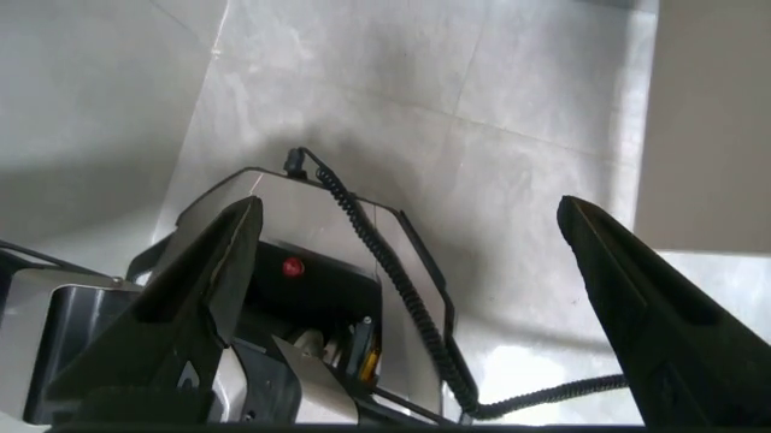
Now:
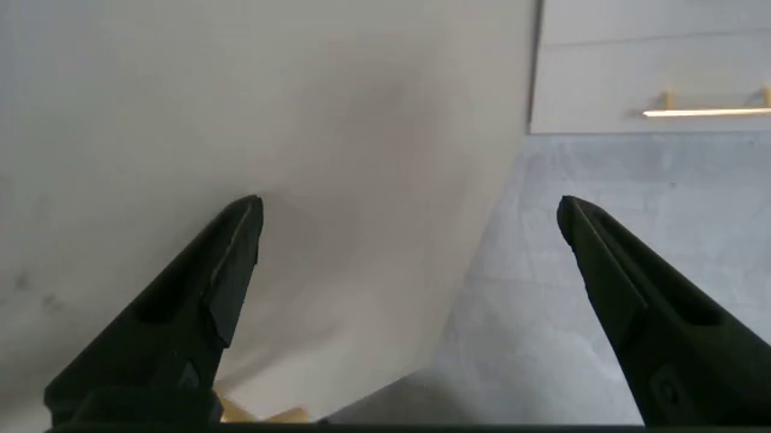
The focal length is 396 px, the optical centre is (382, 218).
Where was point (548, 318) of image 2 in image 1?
[610, 189]
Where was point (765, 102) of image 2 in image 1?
out of view
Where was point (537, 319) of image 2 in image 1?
[600, 189]
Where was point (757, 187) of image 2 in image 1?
out of view
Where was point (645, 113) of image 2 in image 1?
out of view
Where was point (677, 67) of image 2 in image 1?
out of view
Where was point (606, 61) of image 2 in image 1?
out of view
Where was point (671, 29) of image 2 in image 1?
out of view
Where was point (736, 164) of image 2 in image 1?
out of view
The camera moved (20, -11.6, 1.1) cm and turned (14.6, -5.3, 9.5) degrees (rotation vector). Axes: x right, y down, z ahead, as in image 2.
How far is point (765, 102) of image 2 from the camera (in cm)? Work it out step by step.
Same point in image 1: out of view, so can't triangulate
Estimated depth ≈ 41.5 cm
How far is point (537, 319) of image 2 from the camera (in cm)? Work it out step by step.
Same point in image 1: (600, 189)
Lens distortion: small
Without the rotation = (600, 189) rotated by (-14.6, 5.3, -9.5) degrees = (651, 250)
Disparity in x = 651 - 537 = 114 px
Pixels from centre = 651 - 382 = 269 px
Depth = (focal length · move right - pixels from centre · move ahead) / disparity = (396 · 20 - 269 · 1.1) / 114 = (7920 - 295.9) / 114 = 7624.1 / 114 = 66.9 cm
